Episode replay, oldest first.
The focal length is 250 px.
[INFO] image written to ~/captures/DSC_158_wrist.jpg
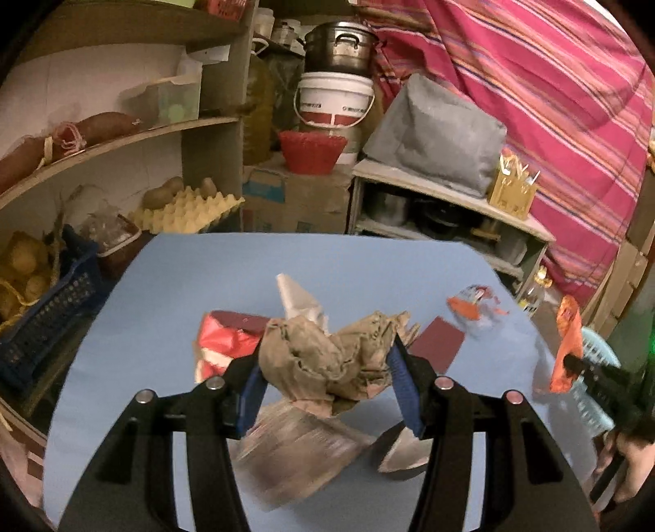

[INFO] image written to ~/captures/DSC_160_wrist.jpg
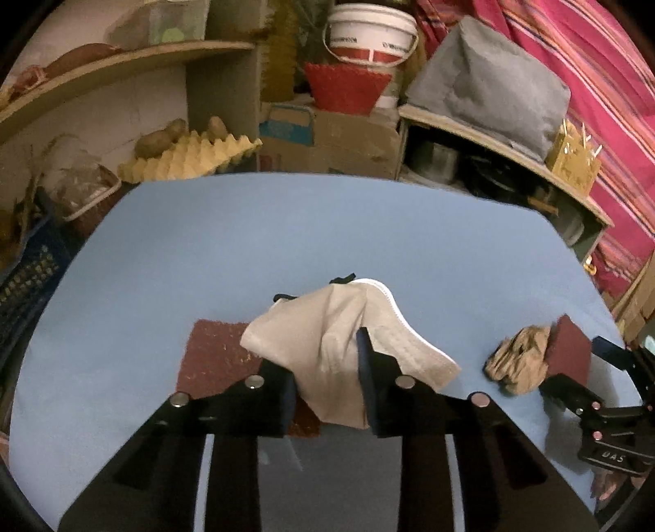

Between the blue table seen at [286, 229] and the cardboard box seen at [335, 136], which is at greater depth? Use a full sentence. Between the blue table seen at [286, 229] and the cardboard box seen at [335, 136], the object deeper in the scene is the cardboard box.
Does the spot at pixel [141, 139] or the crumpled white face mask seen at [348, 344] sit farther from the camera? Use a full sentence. Of the spot at pixel [141, 139] and the crumpled white face mask seen at [348, 344], the one with the larger depth is the spot at pixel [141, 139].
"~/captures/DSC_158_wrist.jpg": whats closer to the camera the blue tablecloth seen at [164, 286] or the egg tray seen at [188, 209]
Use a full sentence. The nearer to the camera, of the blue tablecloth seen at [164, 286] and the egg tray seen at [188, 209], is the blue tablecloth.
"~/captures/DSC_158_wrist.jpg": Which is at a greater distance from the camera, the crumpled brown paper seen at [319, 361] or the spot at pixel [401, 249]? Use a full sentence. Comparing the crumpled brown paper seen at [319, 361] with the spot at pixel [401, 249], the object at greater depth is the spot at pixel [401, 249].
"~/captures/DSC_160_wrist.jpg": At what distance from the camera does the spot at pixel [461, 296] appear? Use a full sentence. The distance from the camera to the spot at pixel [461, 296] is 194 millimetres.
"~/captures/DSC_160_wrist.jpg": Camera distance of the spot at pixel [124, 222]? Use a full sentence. From the lens, the spot at pixel [124, 222] is about 227 millimetres away.
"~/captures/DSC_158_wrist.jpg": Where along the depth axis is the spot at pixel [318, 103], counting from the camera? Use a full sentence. The camera is separated from the spot at pixel [318, 103] by 791 millimetres.
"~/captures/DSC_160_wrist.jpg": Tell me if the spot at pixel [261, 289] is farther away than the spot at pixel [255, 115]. no
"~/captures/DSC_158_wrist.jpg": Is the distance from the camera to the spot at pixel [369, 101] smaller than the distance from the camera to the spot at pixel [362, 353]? no
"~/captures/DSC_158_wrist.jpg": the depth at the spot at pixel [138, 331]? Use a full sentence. The camera depth at the spot at pixel [138, 331] is 257 millimetres.
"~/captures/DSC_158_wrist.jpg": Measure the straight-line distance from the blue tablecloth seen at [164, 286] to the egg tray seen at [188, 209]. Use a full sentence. The distance from the blue tablecloth seen at [164, 286] to the egg tray seen at [188, 209] is 410 millimetres.
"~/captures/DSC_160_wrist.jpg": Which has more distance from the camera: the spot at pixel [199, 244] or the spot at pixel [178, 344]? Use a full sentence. From the camera's viewpoint, the farther of the spot at pixel [178, 344] and the spot at pixel [199, 244] is the spot at pixel [199, 244].
